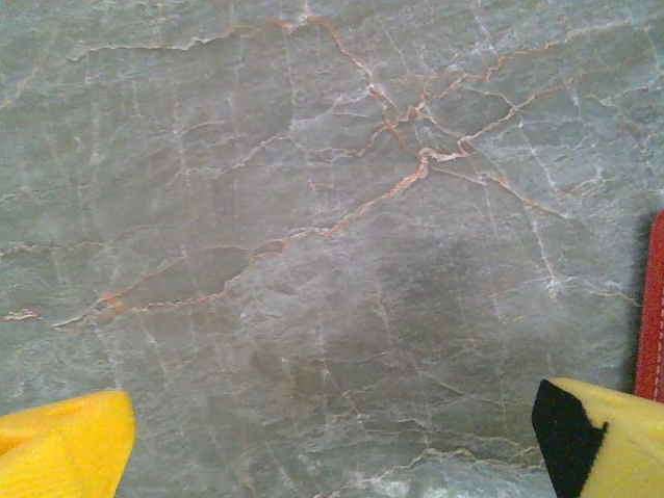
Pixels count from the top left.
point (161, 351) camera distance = 144 mm
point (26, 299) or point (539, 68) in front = point (539, 68)
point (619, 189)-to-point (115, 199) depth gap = 36 mm
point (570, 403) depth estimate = 80 mm
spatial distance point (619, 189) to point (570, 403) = 70 mm
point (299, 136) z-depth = 139 mm
